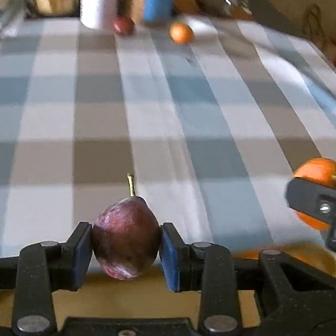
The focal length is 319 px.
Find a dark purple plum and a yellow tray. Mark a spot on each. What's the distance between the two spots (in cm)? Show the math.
Dark purple plum: pixel (124, 238), depth ~ 13.0 cm
Yellow tray: pixel (335, 263), depth ~ 23.9 cm
Offset across the image ~ 20.5 cm
Depth offset = 23.9 - 13.0 = 10.9 cm
Distance = sqrt(offset across the image**2 + depth offset**2) = sqrt(20.5**2 + 10.9**2) = 23.2 cm
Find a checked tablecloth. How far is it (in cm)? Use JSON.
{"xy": [83, 116], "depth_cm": 37.0}
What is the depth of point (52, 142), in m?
0.339
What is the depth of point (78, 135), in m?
0.349
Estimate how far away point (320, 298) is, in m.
0.061
